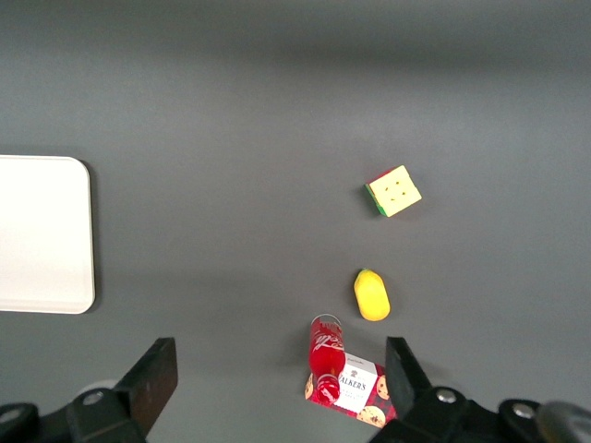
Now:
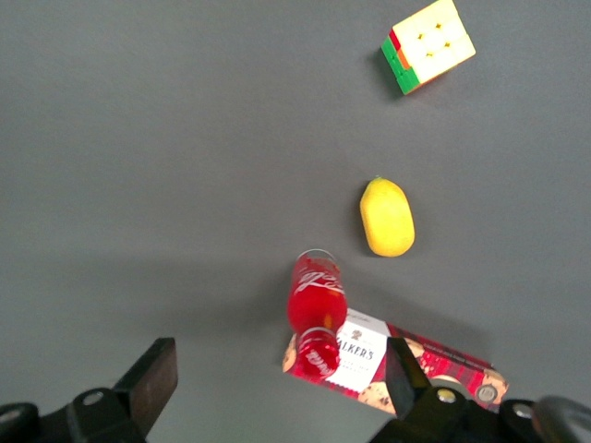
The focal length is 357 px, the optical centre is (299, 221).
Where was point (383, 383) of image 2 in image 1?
[373, 406]
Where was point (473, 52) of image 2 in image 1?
[419, 197]
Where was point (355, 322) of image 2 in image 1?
[352, 364]
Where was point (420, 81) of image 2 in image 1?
[387, 215]
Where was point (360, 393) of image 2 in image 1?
[358, 413]
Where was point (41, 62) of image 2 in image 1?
[145, 198]
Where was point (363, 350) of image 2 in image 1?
[358, 383]
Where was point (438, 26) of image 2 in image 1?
[397, 183]
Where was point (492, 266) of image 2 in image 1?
[446, 323]
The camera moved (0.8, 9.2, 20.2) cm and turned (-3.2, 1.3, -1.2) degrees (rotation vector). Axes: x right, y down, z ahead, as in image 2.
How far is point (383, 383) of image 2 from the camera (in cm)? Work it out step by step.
Match in image 1: (373, 406)
Lens distortion: small
Corrected for the turn = (373, 406) rotated by (3.2, -1.3, 1.2) degrees = (359, 382)
Parallax in x = 359 - 383 = -24 px
Pixels from centre = 359 - 299 = 60 px
Depth = (focal length * move right - pixels from centre * move ahead) / parallax = (357 * 0.8 - 60 * 20.2) / (-24) = (285.6 - 1212) / (-24) = -926.4 / (-24) = 38.6 cm
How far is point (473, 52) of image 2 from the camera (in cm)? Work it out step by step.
Match in image 1: (419, 197)
Lens distortion: small
Corrected for the turn = (419, 197) rotated by (3.2, -1.3, 1.2) degrees = (411, 180)
Parallax in y = 180 - 52 = 128 px
Pixels from centre = 180 - 221 = -41 px
Depth = (focal length * move down - pixels from centre * move ahead) / parallax = (357 * 9.2 - (-41) * 20.2) / 128 = (3284.4 - (-828.2)) / 128 = 4112.6 / 128 = 32.1 cm
